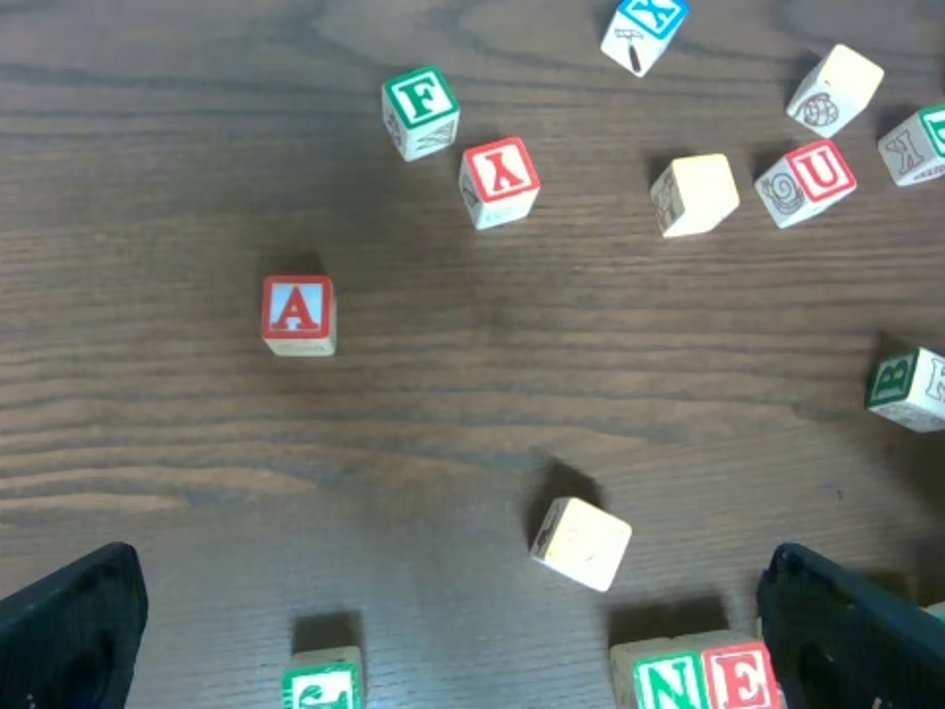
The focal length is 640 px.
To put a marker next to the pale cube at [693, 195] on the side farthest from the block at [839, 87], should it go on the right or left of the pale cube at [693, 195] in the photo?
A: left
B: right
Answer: A: left
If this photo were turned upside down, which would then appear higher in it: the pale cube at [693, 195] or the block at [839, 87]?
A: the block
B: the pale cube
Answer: B: the pale cube
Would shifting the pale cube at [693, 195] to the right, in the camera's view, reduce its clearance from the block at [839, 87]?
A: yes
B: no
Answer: A: yes
